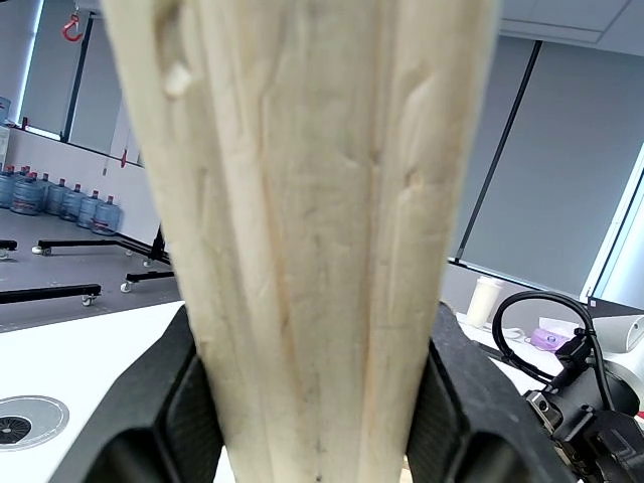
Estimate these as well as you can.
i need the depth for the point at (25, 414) 9.0 in, roughly.
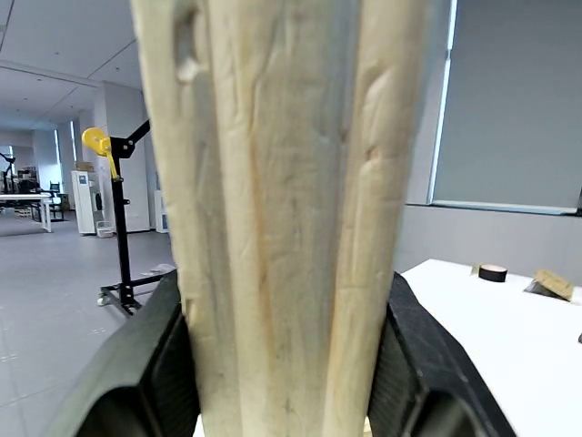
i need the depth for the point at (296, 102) 1.9 in, roughly.
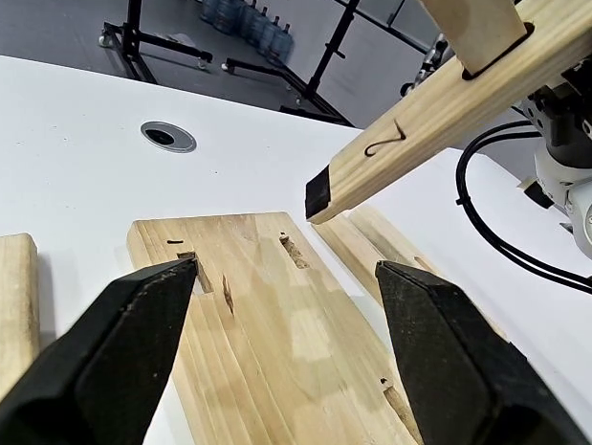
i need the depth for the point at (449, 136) 6.4 in, roughly.
